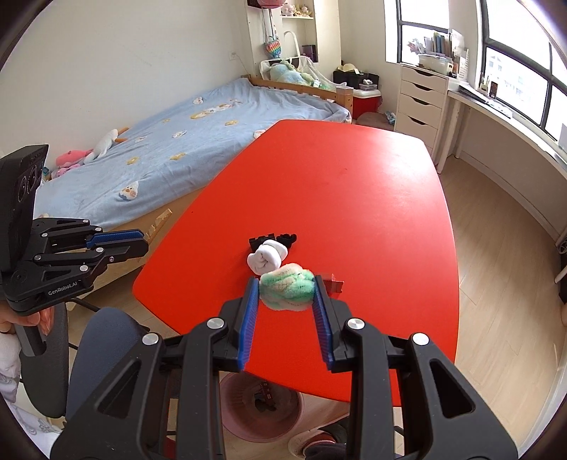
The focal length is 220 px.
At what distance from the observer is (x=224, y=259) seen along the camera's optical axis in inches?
13.28

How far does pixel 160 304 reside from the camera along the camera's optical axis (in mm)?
287

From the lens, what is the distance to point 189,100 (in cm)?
134.5

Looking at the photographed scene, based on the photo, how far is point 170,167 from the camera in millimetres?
659

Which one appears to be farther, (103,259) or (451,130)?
(451,130)

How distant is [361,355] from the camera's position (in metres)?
0.061

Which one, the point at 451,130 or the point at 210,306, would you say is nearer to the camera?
the point at 210,306

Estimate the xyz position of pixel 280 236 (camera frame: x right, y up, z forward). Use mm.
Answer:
(-5, -10, 333)

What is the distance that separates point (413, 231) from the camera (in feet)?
1.097

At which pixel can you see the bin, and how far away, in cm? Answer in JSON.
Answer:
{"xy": [260, 410], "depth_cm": 48.4}

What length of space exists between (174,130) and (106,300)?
99.9 cm

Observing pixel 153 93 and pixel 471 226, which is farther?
pixel 153 93

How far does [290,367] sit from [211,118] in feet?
4.052

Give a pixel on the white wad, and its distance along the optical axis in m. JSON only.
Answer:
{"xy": [267, 258], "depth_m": 0.287}

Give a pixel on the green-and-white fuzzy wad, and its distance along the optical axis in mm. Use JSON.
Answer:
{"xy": [287, 290], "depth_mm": 110}

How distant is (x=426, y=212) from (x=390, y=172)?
0.141 meters

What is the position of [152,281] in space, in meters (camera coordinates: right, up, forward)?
(-0.223, -0.087, 0.315)

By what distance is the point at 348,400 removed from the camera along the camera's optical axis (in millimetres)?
183

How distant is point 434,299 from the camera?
0.814 ft

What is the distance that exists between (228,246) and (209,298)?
0.096m

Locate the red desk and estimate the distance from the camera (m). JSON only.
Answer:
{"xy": [354, 198], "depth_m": 0.404}
